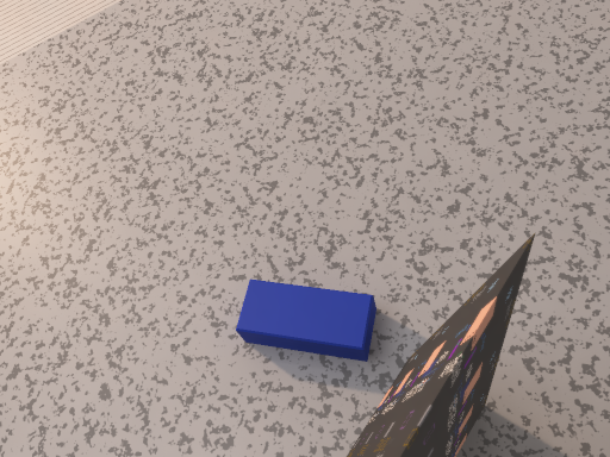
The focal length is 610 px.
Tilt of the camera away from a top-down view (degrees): 31 deg
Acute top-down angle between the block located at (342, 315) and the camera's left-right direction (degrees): 12 deg
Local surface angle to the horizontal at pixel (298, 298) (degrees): 0 deg
